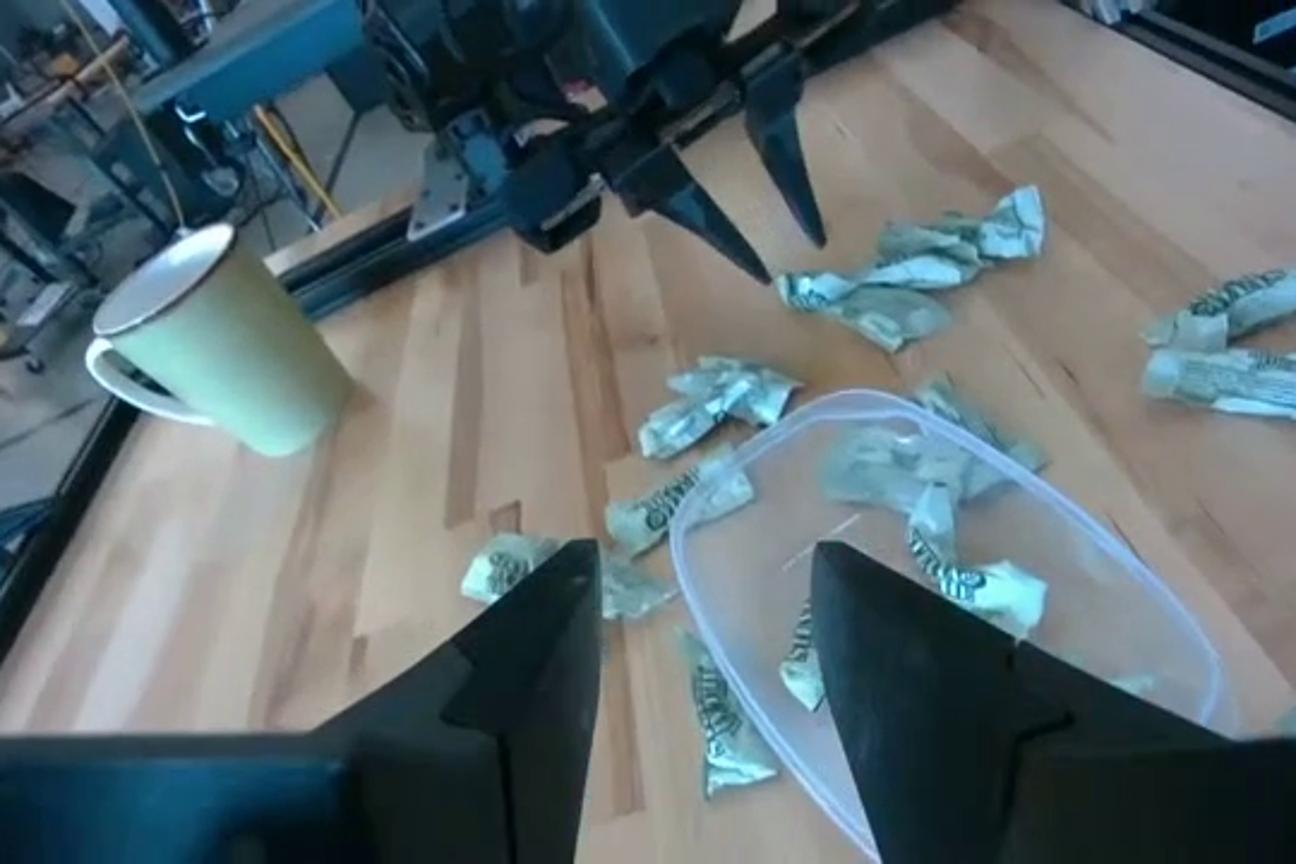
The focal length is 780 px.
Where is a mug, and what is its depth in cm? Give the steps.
Position in the image: (202, 320)
Endpoints: (137, 272), (292, 452)
Size in the image = sqrt((292 - 137)**2 + (452 - 272)**2) = 238 px
Actual size ~ 13.2 cm
Depth = focal length * actual size / size in the image = 780 * 13.2 / 238 = 43.3 cm
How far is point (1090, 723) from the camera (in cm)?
5.9
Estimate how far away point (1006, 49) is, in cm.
43.7
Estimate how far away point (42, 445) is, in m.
2.905
